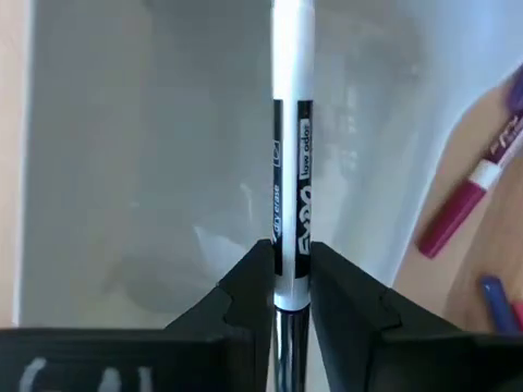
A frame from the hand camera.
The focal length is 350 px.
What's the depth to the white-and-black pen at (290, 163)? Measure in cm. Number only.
8.8
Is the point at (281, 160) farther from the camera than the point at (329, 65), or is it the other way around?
point at (329, 65)
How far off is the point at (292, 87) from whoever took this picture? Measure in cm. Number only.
8.5
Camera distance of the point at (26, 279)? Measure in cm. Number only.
19.8
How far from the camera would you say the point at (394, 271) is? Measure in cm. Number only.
20.1
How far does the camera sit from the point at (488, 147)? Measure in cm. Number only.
18.3
